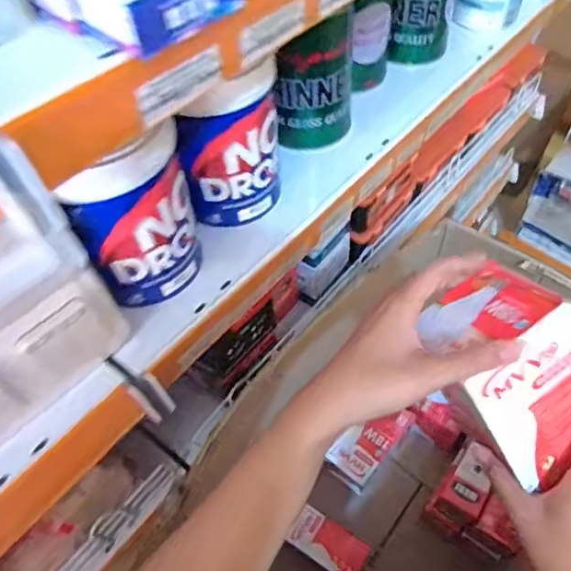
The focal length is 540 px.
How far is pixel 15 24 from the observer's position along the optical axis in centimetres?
28.5

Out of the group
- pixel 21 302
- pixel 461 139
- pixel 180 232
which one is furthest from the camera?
pixel 461 139

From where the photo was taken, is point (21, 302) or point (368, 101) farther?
point (368, 101)

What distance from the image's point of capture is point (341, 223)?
670 mm

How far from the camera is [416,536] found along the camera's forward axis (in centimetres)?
86.5

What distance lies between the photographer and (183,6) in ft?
0.876

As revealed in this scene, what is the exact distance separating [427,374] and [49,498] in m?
0.282

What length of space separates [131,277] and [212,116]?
0.134 meters

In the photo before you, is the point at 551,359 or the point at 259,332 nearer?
the point at 551,359

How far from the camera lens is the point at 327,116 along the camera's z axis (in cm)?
55.0

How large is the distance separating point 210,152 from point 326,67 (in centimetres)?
16.3

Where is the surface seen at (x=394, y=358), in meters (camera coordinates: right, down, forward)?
(0.062, 0.041, 0.297)

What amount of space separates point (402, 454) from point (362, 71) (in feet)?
2.124

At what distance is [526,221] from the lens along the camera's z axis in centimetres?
166.0

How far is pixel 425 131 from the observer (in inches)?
24.44

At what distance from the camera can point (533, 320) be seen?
0.293 meters

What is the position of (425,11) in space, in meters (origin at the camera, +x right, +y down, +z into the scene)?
(0.163, -0.314, 0.611)

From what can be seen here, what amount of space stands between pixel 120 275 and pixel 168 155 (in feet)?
0.322

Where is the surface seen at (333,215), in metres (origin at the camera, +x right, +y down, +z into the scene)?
(0.051, -0.070, 0.546)

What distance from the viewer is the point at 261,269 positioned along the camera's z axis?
47.9 cm

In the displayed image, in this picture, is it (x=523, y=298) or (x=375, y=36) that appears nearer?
(x=523, y=298)

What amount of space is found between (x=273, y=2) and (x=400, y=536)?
831mm

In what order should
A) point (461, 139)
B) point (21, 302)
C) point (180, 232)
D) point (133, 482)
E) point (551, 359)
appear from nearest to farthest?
point (551, 359), point (21, 302), point (180, 232), point (133, 482), point (461, 139)
